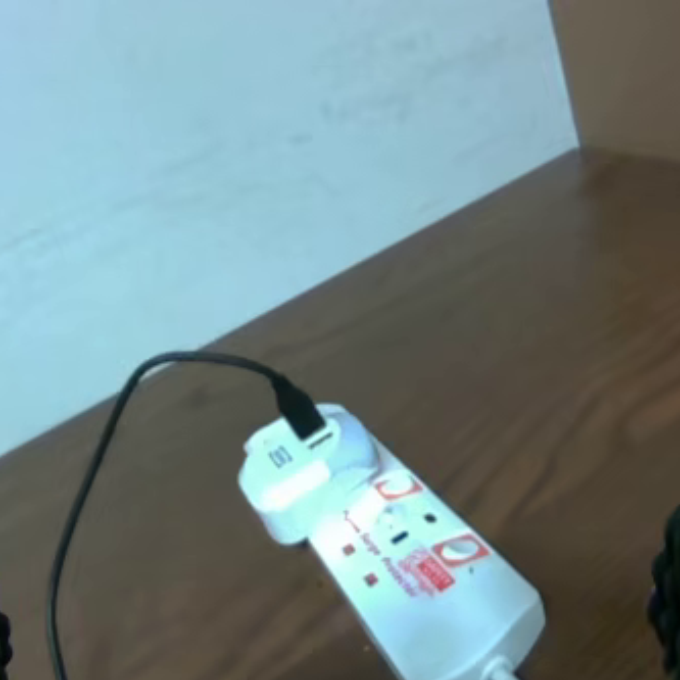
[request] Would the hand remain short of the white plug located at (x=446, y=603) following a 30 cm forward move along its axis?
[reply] no
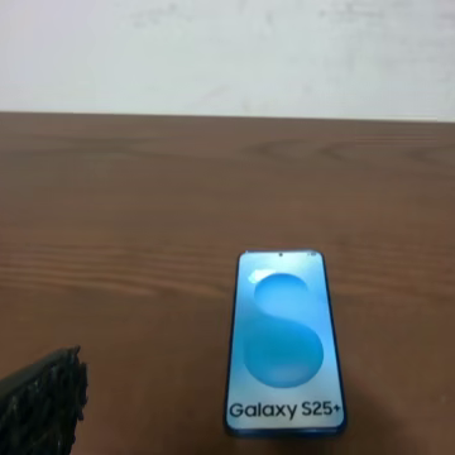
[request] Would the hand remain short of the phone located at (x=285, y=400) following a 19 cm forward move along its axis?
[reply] no
